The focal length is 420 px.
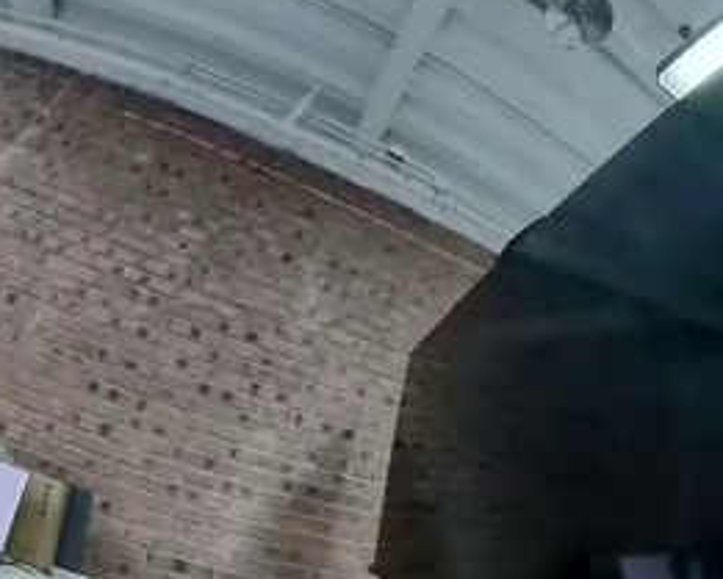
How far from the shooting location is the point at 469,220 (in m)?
1.982

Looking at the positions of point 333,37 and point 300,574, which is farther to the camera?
point 333,37

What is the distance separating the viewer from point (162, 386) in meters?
1.525

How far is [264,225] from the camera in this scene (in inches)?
73.62

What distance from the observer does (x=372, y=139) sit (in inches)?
80.41

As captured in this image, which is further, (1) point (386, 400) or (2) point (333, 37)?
(2) point (333, 37)

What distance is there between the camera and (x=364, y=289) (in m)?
1.841

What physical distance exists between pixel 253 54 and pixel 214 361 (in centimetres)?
146.1

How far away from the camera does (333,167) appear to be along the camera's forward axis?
202.6 centimetres

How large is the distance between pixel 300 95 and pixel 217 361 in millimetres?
1318

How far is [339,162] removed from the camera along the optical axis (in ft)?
6.519

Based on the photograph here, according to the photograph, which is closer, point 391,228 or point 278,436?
point 278,436

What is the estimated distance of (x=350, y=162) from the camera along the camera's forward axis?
192.6 cm

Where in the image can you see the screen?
[630,364]

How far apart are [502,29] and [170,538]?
2.166m

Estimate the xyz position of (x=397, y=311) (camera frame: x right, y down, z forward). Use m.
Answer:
(0.148, 0.091, 1.828)

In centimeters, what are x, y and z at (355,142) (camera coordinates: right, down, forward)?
(-4.6, -66.5, 202.1)

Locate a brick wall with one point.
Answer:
(131, 308)

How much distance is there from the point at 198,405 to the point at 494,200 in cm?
174.8
